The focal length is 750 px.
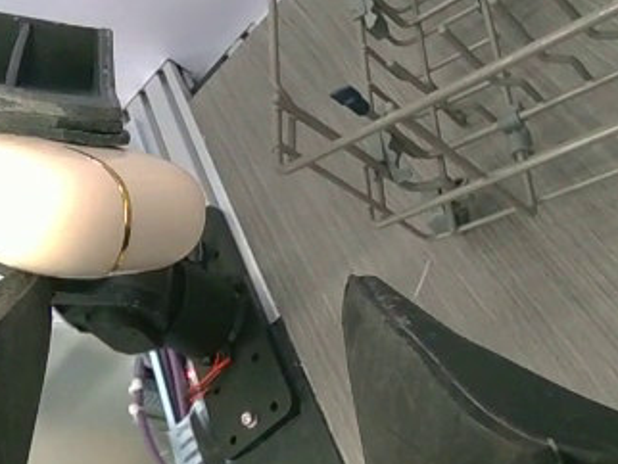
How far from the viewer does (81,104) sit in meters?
0.14

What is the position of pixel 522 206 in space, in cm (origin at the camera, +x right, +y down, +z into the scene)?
(10.2, -1.3, 38.1)

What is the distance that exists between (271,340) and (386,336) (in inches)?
16.29

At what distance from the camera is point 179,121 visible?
0.69 meters

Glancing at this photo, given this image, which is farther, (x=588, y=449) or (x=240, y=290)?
(x=240, y=290)

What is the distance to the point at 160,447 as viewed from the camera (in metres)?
0.56

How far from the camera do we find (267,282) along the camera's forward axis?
0.55 m

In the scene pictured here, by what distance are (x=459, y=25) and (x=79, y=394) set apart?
0.44m

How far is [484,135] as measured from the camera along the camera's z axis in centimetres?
42.8

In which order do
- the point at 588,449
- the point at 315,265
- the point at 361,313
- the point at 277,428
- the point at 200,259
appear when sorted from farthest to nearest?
1. the point at 200,259
2. the point at 315,265
3. the point at 277,428
4. the point at 361,313
5. the point at 588,449

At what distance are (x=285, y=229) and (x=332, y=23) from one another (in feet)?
0.57

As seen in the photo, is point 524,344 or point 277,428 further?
point 277,428

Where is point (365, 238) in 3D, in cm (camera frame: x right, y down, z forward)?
(3.6, 0.4, 50.6)

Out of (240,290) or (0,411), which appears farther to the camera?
(240,290)

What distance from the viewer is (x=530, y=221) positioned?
0.43 meters

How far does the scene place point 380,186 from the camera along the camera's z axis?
1.321 ft

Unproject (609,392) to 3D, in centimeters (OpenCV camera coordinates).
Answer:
(14.0, 7.5, 37.9)

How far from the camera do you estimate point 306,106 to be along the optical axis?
23.24 inches

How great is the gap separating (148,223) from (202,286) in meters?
0.39

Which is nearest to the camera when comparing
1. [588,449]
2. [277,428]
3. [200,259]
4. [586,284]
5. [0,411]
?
[588,449]

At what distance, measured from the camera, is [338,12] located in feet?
1.97

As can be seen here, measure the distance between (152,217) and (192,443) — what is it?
440 mm

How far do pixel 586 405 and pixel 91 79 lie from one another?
0.16 m
